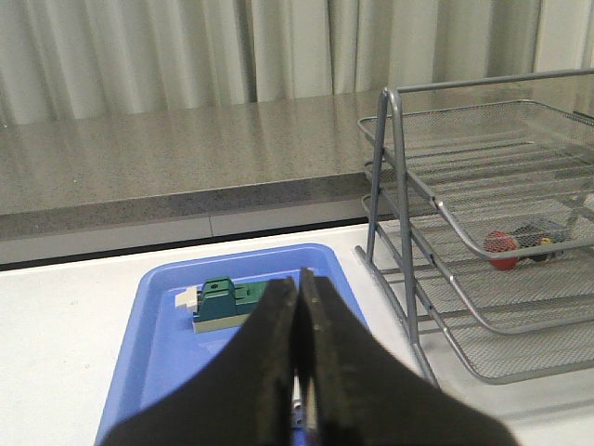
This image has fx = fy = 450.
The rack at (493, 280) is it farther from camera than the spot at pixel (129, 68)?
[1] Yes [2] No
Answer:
2
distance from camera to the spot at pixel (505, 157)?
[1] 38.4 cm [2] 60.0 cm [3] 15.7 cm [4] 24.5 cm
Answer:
2
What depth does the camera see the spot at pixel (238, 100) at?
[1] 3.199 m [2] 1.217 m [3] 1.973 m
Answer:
2
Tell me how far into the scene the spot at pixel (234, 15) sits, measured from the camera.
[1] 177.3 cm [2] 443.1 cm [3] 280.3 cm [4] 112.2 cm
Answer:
4
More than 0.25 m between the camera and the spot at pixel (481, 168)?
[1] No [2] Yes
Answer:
2
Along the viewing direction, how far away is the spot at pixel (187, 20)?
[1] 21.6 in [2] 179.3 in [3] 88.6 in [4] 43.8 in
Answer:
4
